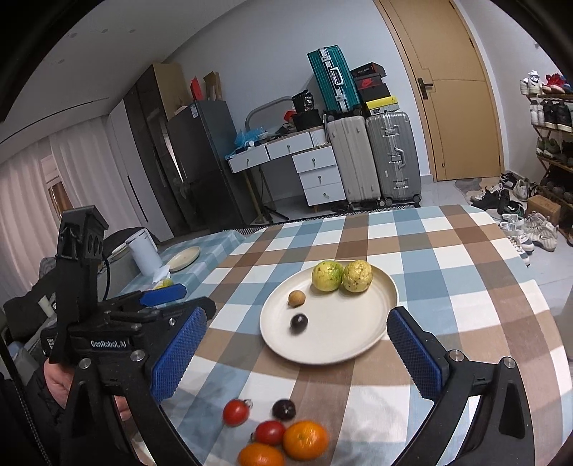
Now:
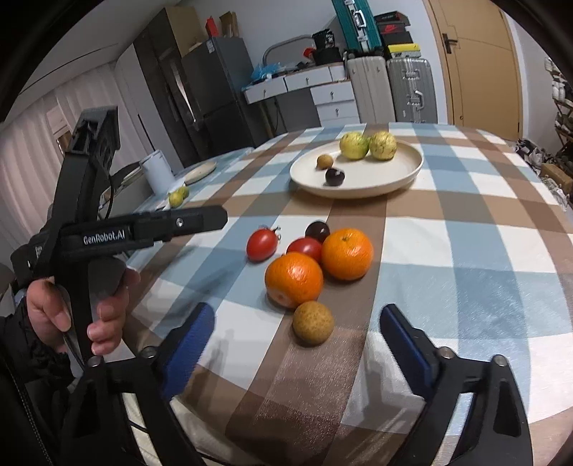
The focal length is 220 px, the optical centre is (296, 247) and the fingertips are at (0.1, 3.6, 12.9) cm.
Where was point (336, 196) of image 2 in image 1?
[303, 363]
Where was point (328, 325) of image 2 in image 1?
out of view
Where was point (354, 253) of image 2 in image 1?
[308, 449]
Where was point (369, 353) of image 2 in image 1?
out of view
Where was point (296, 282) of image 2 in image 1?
out of view
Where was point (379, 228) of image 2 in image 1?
[342, 400]
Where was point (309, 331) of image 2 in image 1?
out of view
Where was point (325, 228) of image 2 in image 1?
[290, 406]
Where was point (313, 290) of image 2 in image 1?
out of view
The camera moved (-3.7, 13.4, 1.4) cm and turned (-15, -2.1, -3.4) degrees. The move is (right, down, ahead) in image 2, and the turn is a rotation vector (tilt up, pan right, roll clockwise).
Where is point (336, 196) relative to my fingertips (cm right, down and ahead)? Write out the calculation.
Match in image 1: (303, 363)
Lens distortion: too large to triangulate
Depth by eye ~ 25.7 cm
Right of the camera ~ 4.8 cm
Down from the camera ~ -6.1 cm
From the fingertips = (right, down, depth) - fingertips = (4.8, -6.1, 25.7) - (0.1, 3.6, 12.9) = (4.7, -9.7, 12.8) cm
Is that point where the fingertips would close? no
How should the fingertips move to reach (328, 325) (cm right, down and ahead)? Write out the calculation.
Match in image 1: out of view, so can't triangulate
Depth by eye ~ 13.5 cm
Right of the camera ~ 2.1 cm
Down from the camera ~ 5.0 cm
From the fingertips = (right, down, depth) - fingertips = (2.1, 5.0, 13.5) - (0.1, 3.6, 12.9) = (2.0, 1.4, 0.6) cm
Is that point where the fingertips would close? maybe
